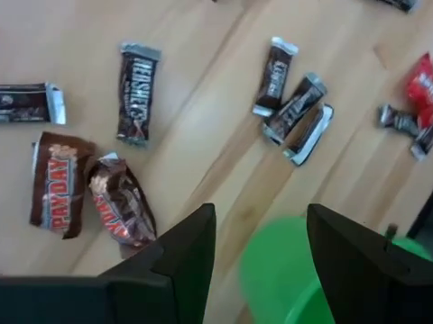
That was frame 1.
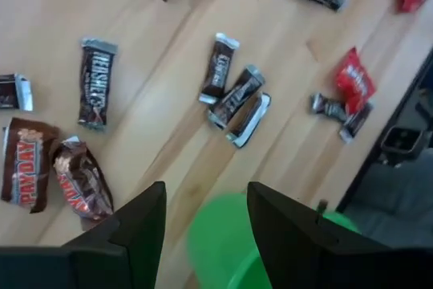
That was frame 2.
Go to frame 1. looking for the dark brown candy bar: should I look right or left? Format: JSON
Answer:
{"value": "left"}
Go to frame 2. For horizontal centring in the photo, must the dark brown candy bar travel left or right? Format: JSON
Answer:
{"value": "right"}
